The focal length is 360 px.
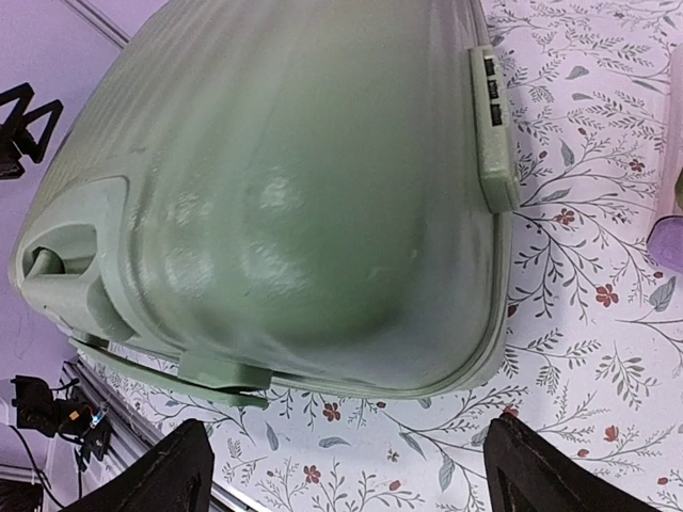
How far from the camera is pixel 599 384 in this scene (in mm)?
207

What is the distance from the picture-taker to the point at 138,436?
0.42 m

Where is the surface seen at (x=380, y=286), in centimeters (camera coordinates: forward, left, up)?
(8.5, -0.9, -0.8)

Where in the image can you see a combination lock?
[493, 128]

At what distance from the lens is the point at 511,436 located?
0.08 metres

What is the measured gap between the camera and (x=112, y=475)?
0.42 meters

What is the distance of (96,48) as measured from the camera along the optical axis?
0.62 metres

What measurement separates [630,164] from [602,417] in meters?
0.22

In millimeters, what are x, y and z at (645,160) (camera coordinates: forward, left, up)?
(241, -272, 84)

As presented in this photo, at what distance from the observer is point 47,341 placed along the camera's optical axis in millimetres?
599

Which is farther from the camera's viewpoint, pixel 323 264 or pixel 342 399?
pixel 342 399

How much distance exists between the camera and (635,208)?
23.5 centimetres

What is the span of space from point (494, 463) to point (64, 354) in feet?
2.91

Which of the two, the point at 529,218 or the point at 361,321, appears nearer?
the point at 361,321

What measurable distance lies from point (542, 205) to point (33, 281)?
387 millimetres

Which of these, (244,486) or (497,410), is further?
(244,486)

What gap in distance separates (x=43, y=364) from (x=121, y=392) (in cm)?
33.6

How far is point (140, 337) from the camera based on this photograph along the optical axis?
12.9 cm
